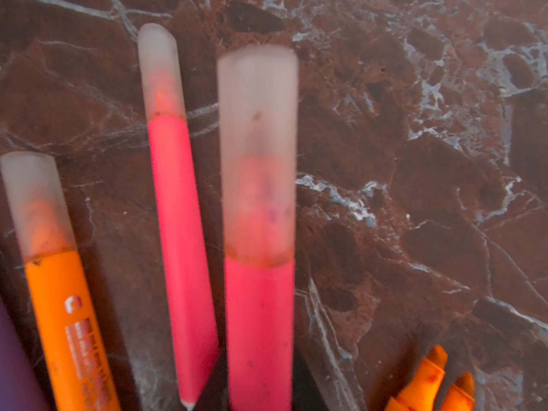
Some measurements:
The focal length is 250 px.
Is the pink pen at pixel (196, 345) farther than 2 inches from the gripper's fingertips by straight-line distance? Return a boolean.
false

To get the pink pen at pixel (196, 345) over to the orange pen at pixel (75, 355), would it have to go right or left in the image?
left

